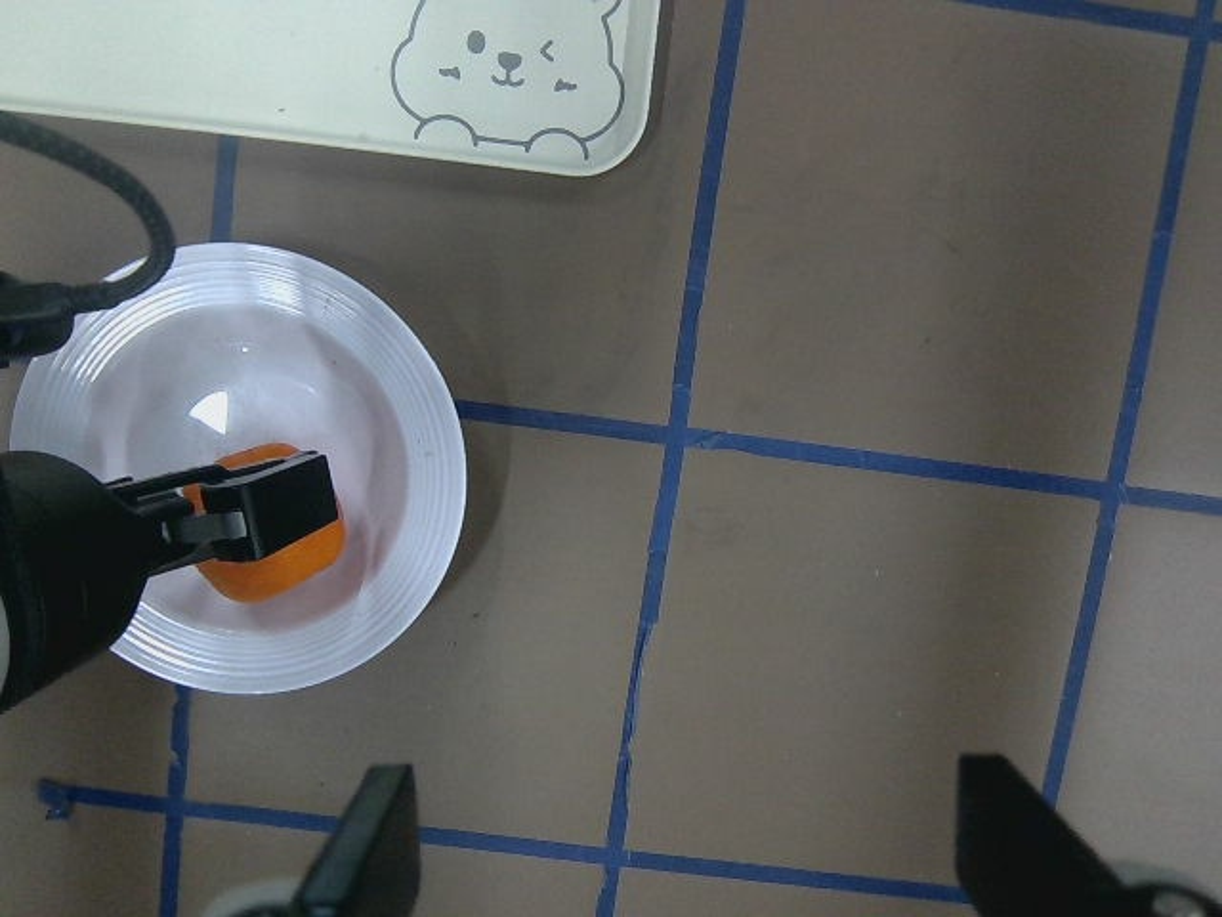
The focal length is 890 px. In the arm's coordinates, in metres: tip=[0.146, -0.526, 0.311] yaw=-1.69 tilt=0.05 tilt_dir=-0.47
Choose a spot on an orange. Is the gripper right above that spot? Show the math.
Orange: pixel (252, 581)
Where the gripper would land: (629, 530)
Offset right in the picture ≈ -0.174 m
Offset up in the picture ≈ -0.010 m
Picture right, in the arm's axes = (cos(yaw), sin(yaw)) = (cos(-1.69), sin(-1.69)) = (-0.119, -0.993)
Picture up, in the arm's axes = (-sin(yaw), cos(yaw)) = (0.993, -0.119)
Move = offset right * picture right + offset up * picture up = -0.174 * (-0.119, -0.993) + (-0.010) * (0.993, -0.119) = (0.011, 0.174) m
Target = tip + move = (0.146, -0.526) + (0.011, 0.174) = (0.157, -0.352) m
Distance to move = sqrt(0.011^2 + 0.174^2) = 0.174 m
Lined up (within 0.02 m)? 0.174 >= 0.02, so no
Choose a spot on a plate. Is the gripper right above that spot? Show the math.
Plate: pixel (256, 344)
Where the gripper would land: (629, 530)
Offset right in the picture ≈ -0.183 m
Offset up in the picture ≈ 0.101 m
Picture right, in the arm's axes = (cos(yaw), sin(yaw)) = (cos(-1.69), sin(-1.69)) = (-0.119, -0.993)
Picture up, in the arm's axes = (-sin(yaw), cos(yaw)) = (0.993, -0.119)
Move = offset right * picture right + offset up * picture up = -0.183 * (-0.119, -0.993) + 0.101 * (0.993, -0.119) = (0.122, 0.170) m
Target = tip + move = (0.146, -0.526) + (0.122, 0.170) = (0.268, -0.356) m
Distance to move = sqrt(0.122^2 + 0.170^2) = 0.209 m
Lined up (within 0.02 m)? 0.209 >= 0.02, so no
